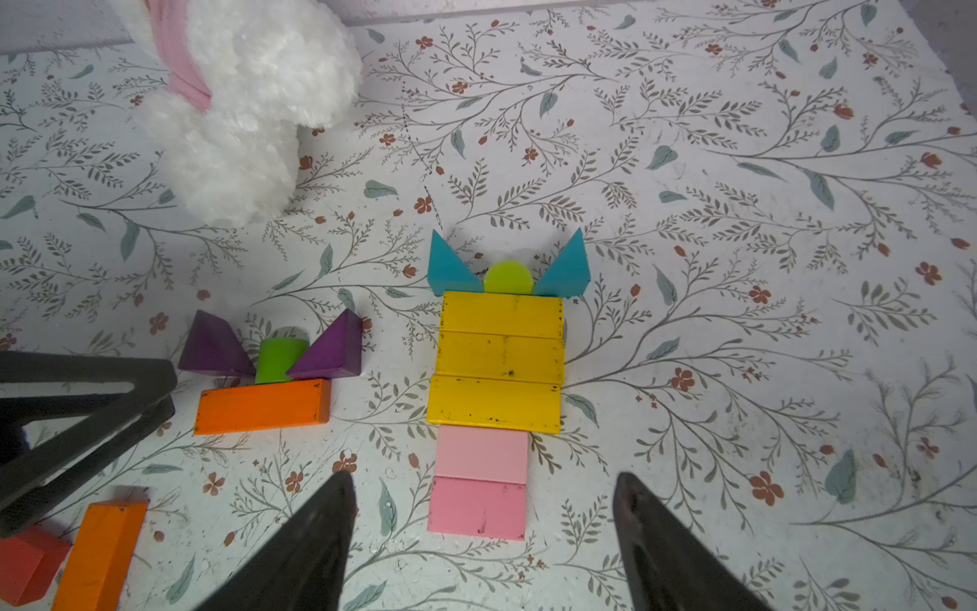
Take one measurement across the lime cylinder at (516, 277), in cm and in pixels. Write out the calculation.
True size ≈ 3.5 cm
Edge pixels: (485, 276), (533, 278)
Size in the image = sqrt((533 - 485)^2 + (278 - 276)^2) = 48 px
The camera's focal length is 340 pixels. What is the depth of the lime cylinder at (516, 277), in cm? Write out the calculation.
Distance from the camera = focal length * true size / size in the image = 340 * 3.5 / 48 = 24.8 cm
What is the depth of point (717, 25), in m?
0.358
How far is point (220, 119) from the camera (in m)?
0.257
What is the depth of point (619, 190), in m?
0.300
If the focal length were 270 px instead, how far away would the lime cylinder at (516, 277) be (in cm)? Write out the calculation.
Distance from the camera = focal length * true size / size in the image = 270 * 3.5 / 48 = 19.7 cm
